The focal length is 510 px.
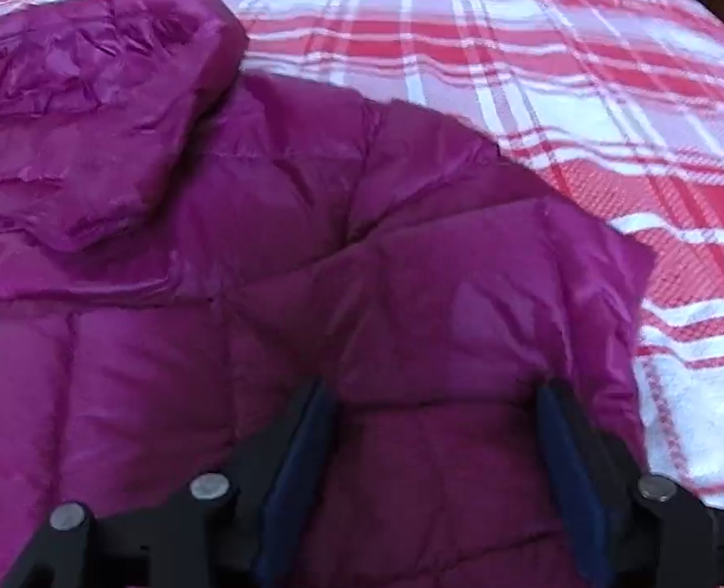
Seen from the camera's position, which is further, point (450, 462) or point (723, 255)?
point (723, 255)

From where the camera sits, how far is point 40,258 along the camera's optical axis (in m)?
0.147

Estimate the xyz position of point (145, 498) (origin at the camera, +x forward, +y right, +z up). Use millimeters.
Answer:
(99, -49, -45)

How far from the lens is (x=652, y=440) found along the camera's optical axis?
0.371 ft

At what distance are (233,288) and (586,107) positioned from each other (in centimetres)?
19.5

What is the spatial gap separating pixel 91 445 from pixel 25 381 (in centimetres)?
3.2

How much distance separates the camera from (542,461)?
0.101 metres

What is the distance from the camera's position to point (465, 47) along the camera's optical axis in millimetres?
268

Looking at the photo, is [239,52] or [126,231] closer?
[126,231]

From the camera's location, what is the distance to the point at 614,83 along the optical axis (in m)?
0.245

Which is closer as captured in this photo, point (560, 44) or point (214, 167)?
point (214, 167)

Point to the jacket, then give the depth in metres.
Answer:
(116,296), 0.138 metres

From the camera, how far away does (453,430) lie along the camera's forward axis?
0.354 feet

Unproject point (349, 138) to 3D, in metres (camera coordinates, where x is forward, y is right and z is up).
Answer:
(0.179, -0.005, 0.057)

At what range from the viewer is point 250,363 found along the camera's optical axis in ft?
0.405

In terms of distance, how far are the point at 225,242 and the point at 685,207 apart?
17.6cm

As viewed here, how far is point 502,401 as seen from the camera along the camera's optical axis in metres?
0.111

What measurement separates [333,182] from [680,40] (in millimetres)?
343
